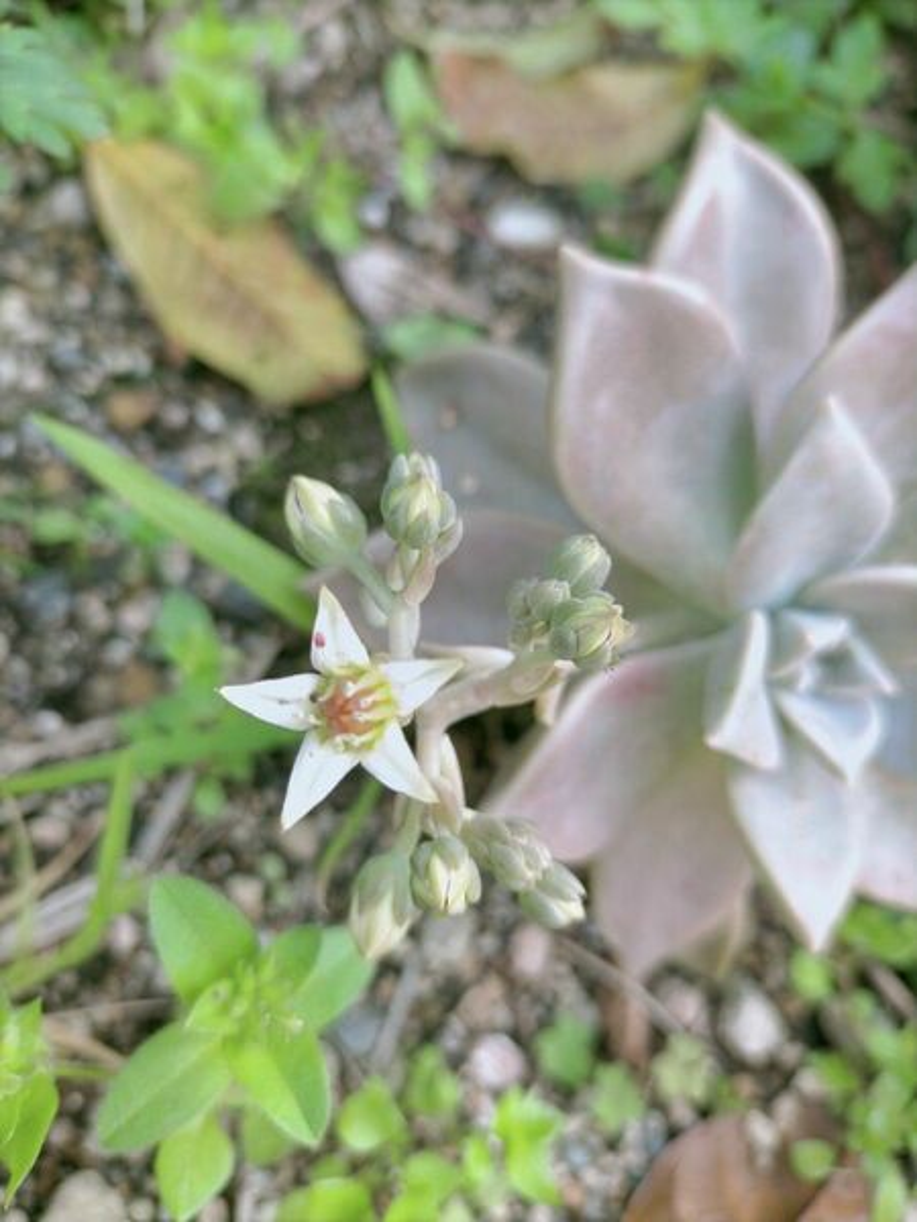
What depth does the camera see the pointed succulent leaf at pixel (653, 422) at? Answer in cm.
26.9 cm

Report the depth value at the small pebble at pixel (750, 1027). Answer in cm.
29.3 cm

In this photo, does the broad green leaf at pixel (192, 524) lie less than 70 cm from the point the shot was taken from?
yep

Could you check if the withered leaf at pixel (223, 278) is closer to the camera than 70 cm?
yep

